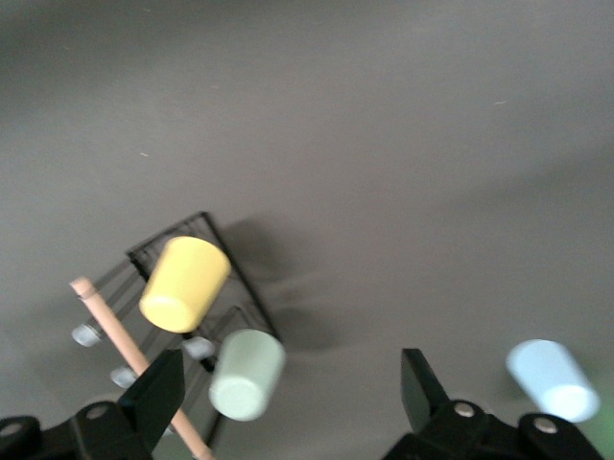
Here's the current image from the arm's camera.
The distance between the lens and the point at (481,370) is 55.3 centimeters.
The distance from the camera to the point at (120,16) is 43.0 centimeters.
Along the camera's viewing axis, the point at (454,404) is 10.8 centimeters out.
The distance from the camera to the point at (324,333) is 55.1 centimeters.
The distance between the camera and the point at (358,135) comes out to 45.4 centimeters.
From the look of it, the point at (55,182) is 50.3 centimeters from the camera.
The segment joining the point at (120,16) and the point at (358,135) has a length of 31.2 centimeters.
